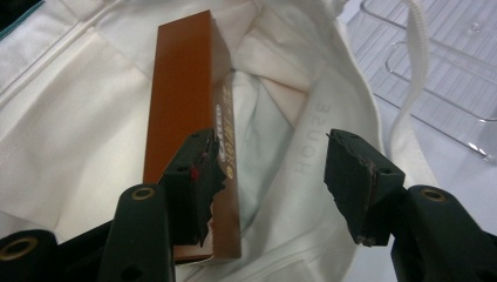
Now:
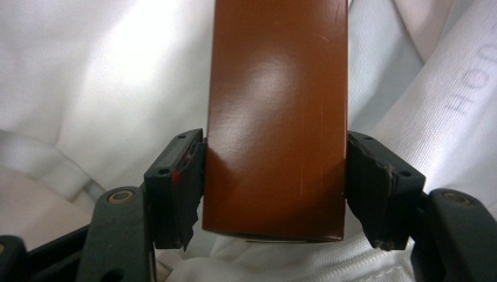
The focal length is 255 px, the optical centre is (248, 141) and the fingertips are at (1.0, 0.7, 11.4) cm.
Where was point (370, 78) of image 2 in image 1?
[271, 156]
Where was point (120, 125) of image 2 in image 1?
[100, 211]
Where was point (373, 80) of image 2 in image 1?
[272, 157]
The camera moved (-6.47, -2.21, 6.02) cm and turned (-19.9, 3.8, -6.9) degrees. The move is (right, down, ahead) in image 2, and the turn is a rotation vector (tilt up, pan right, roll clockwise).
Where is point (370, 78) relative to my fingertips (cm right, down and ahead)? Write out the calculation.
Match in image 1: (271, 156)
Lens distortion: small
Corrected for the turn = (271, 156) rotated by (19.9, -3.8, 6.9) degrees = (258, 67)
Disparity in x = 258 − 370 = -112 px
Pixels from centre = 258 − 248 = 10 px
Depth = (focal length × move right − pixels from centre × move ahead) ÷ disparity = (255 × (-6.47) − 10 × 6.02) ÷ (-112) = (-1649.85 − 60.2) ÷ (-112) = -1710.05 ÷ (-112) = 15.3 cm
Right of the camera = (x − centre x) × depth ÷ focal length = (370 − 248) × 15.3 ÷ 255 = 7.3 cm
Down from the camera = (y − centre y) × depth ÷ focal length = (78 − 141) × 15.3 ÷ 255 = -3.8 cm
From the fingertips = (right, down, depth) − fingertips = (7.3, -3.8, 15.3) − (1.0, 0.7, 11.4) = (6.3, -4.5, 3.9) cm
If I closed now, would that point be between the fingertips? no
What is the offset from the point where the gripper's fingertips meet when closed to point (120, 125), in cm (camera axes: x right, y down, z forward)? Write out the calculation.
Match in image 1: (100, 211)
Lens distortion: small
Corrected for the turn = (100, 211) rotated by (19.9, -3.8, 6.9) degrees = (78, 102)
Disparity in x = 78 − 120 = -42 px
Pixels from centre = 78 − 248 = -170 px
Depth = (focal length × move right − pixels from centre × move ahead) ÷ disparity = (255 × (-6.47) − (-170) × 6.02) ÷ (-42) = (-1649.85 − (-1023.4)) ÷ (-42) = -626.45 ÷ (-42) = 14.9 cm
Right of the camera = (x − centre x) × depth ÷ focal length = (120 − 248) × 14.9 ÷ 255 = -7.5 cm
Down from the camera = (y − centre y) × depth ÷ focal length = (125 − 141) × 14.9 ÷ 255 = -0.9 cm
From the fingertips = (right, down, depth) − fingertips = (-7.5, -0.9, 14.9) − (1.0, 0.7, 11.4) = (-8.5, -1.6, 3.5) cm
If I closed now, would that point be between the fingertips? no
